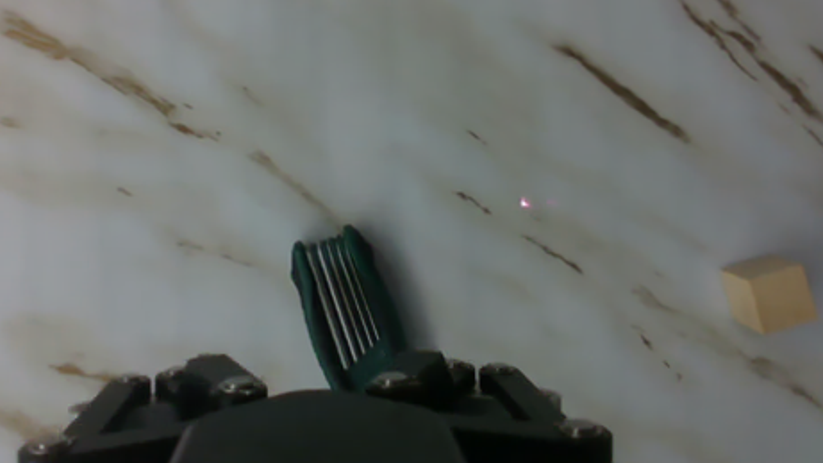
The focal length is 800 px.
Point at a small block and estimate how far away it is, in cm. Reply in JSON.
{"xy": [766, 283], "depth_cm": 42.0}
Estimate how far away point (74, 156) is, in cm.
43.7
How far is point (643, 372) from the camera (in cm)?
44.9
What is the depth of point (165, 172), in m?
0.44
